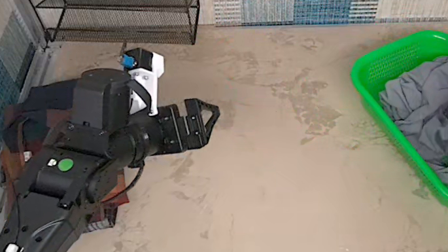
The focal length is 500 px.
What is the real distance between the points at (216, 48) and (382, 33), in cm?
41.1
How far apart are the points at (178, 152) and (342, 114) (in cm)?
49.7
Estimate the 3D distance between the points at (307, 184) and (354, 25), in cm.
48.8
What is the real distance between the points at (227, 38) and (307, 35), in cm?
19.6
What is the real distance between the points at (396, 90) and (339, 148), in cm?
16.5
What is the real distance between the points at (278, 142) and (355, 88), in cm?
19.2
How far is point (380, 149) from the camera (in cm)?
102.7
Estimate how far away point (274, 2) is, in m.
1.22
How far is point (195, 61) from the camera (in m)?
1.17
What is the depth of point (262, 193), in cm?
95.7
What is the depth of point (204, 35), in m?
1.23
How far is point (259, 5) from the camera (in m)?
1.23
